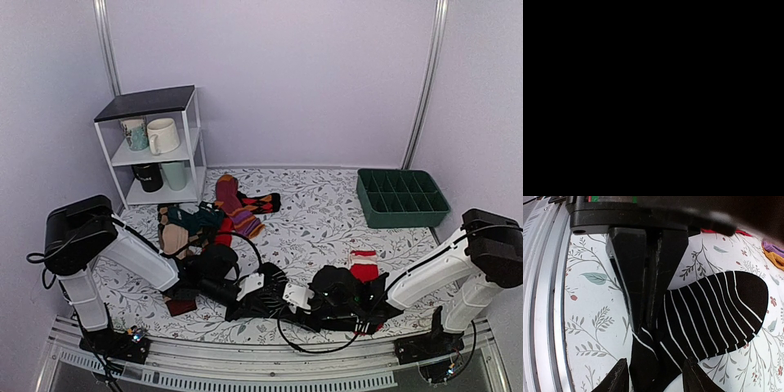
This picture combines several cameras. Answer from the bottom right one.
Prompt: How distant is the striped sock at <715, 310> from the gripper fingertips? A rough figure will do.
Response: around 3 in

